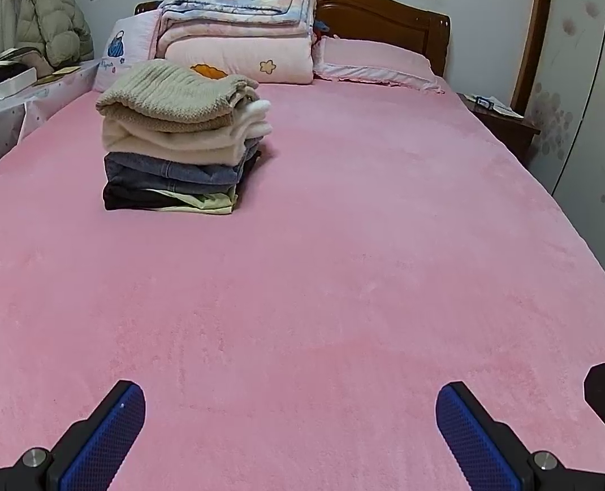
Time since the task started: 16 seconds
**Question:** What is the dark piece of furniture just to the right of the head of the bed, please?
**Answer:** A bedside table

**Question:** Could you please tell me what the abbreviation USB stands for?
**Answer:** Universal Serial Bus

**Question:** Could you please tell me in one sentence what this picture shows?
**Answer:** The picture shows a bedroom scene from a robot gripper's point of view, with a stack of folded clothes on a large bed.

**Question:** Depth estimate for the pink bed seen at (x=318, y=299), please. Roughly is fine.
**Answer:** The distance from the camera to the pink bed seen at (x=318, y=299) is 43 cm.

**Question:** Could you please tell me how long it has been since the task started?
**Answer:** It has been 16 seconds since the task started.

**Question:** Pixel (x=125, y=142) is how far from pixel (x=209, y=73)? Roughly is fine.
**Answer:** The distance of pixel (x=209, y=73) from pixel (x=125, y=142) is about 91 cm.

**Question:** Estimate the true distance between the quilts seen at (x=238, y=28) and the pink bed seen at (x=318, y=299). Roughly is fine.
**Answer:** In the real scene, the quilts seen at (x=238, y=28) and the pink bed seen at (x=318, y=299) are separated by 122 cm, point to point.

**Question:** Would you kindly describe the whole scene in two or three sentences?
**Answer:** A bed with a soft pink cover fills most of the view, with a pile of folded clothes on its left side and pillows and folded bedding by a brown headboard. A dark bedside table and a pale patterned surface are on the right, and a puffy jacket is at the far left. Two black and blue gripper fingers are visible at the bottom.

